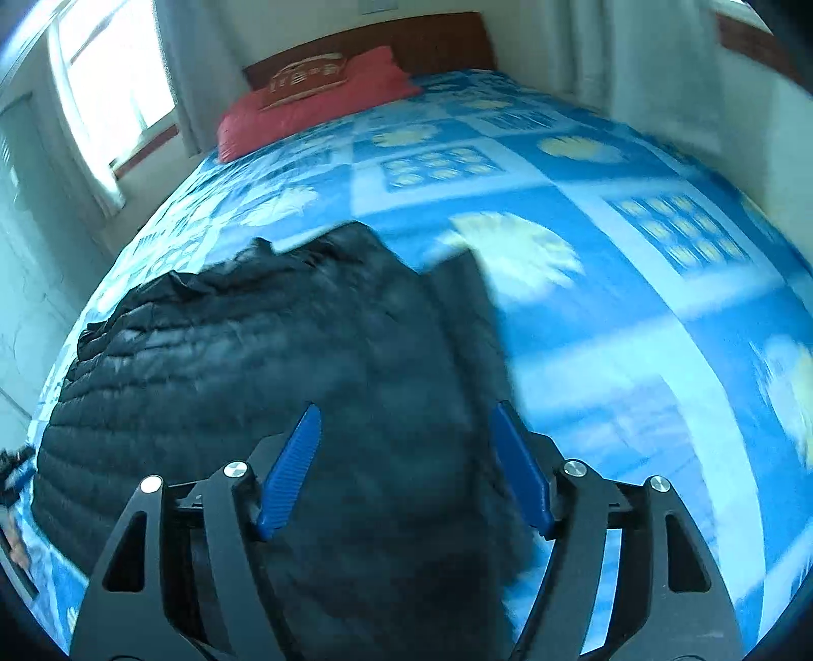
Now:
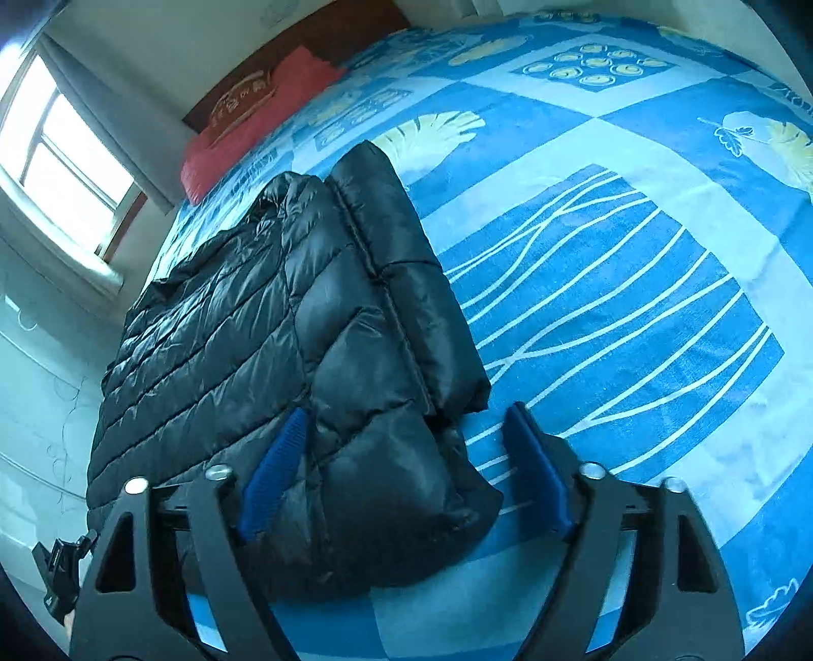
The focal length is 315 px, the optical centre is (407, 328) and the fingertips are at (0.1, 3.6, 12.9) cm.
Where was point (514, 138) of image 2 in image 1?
[602, 304]
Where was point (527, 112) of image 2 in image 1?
[617, 272]
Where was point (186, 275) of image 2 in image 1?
[213, 289]
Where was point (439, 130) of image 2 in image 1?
[529, 247]
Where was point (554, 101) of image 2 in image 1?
[642, 270]
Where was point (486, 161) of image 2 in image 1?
[574, 323]
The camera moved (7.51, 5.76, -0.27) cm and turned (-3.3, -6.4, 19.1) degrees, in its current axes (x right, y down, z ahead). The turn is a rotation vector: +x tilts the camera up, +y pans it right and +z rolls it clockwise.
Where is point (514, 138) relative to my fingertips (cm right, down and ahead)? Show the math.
In image 1: (602, 304)
Lens distortion: too large to triangulate
Depth by eye ~ 18.4 cm
Right of the camera ~ 7.6 cm
Down from the camera ~ -13.5 cm
Offset = (right, down, depth) - fingertips = (7.6, -13.5, 18.4) - (0.1, 3.6, 12.9) = (7.5, -17.1, 5.5) cm
Would the fingertips close on that exact spot? no
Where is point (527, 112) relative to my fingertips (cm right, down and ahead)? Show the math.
In image 1: (617, 272)
Lens distortion: too large to triangulate
Depth by eye ~ 19.4 cm
Right of the camera ~ 9.6 cm
Down from the camera ~ -17.4 cm
Offset = (right, down, depth) - fingertips = (9.6, -17.4, 19.4) - (0.1, 3.6, 12.9) = (9.5, -21.0, 6.5) cm
Would the fingertips close on that exact spot? no
